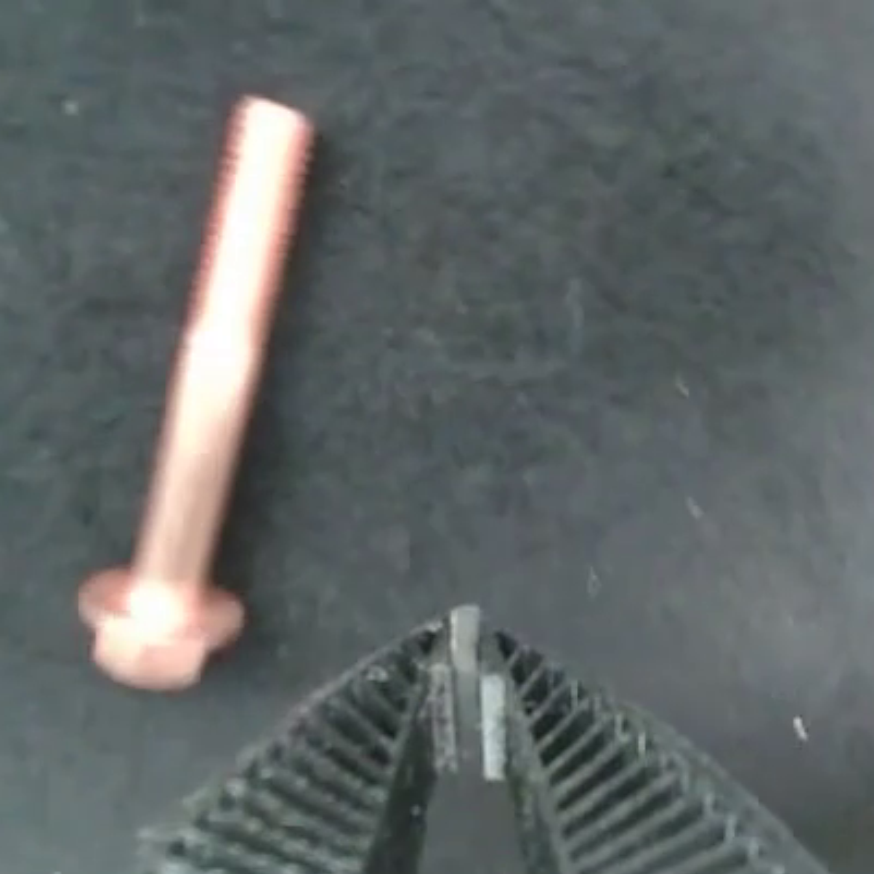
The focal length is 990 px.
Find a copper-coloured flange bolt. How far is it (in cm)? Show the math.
Pixel: (192, 415)
Opposite edges: (136, 687), (313, 128)
Size in pixels = √((313 − 136)² + (687 − 128)²) = 586 px
True size ≈ 7.8 cm
Depth = focal length × true size / size in pixels = 990 × 7.8 / 586 = 13.2 cm
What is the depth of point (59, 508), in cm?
13.6
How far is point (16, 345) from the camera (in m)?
0.13
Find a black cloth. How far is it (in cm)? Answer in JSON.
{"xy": [866, 330], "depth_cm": 13.6}
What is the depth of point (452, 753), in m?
0.12
